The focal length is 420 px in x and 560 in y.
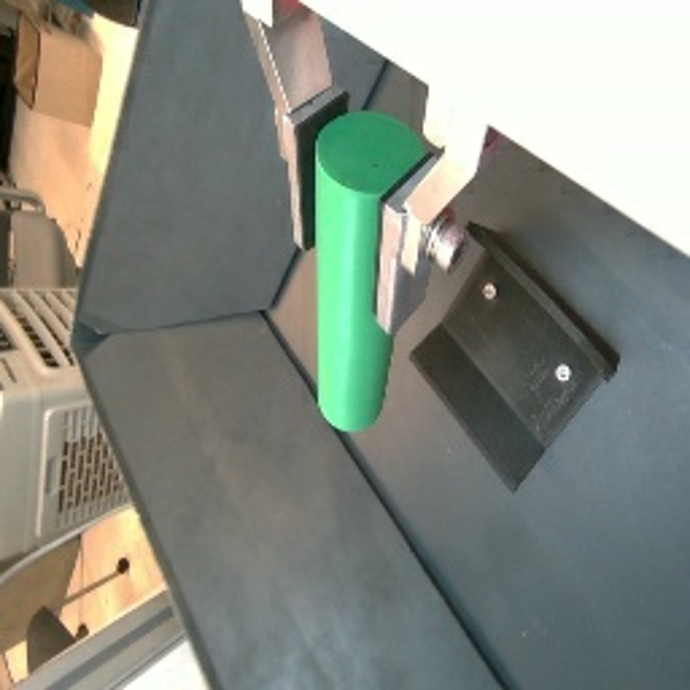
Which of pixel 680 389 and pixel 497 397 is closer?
pixel 680 389

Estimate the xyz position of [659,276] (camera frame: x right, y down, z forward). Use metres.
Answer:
(0.229, -0.037, 0.296)

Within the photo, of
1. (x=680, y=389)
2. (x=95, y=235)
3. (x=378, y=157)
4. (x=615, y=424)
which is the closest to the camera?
(x=378, y=157)

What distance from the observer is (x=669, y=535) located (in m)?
0.302

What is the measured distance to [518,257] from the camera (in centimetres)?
33.9

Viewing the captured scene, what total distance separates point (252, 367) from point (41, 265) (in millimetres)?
1423

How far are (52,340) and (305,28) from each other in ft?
3.748

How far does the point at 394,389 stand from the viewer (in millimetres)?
426

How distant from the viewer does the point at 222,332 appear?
517 mm

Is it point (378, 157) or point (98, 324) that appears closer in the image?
point (378, 157)

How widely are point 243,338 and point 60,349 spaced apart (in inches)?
29.45

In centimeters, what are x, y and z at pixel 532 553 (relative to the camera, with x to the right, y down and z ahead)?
(16.7, 13.5, 35.8)

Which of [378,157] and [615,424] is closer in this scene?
[378,157]

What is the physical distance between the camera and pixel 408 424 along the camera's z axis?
42.0 cm

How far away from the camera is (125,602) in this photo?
7.230ft

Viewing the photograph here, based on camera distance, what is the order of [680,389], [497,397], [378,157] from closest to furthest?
[378,157], [680,389], [497,397]

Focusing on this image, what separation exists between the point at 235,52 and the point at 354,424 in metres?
0.335

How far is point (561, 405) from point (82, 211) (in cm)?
242.7

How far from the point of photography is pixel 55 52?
1838 millimetres

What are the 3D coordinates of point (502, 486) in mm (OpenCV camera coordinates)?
(146, 94, 370)

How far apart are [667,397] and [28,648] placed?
219.3 centimetres

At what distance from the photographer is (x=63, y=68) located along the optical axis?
73.82 inches

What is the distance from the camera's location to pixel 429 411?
406mm
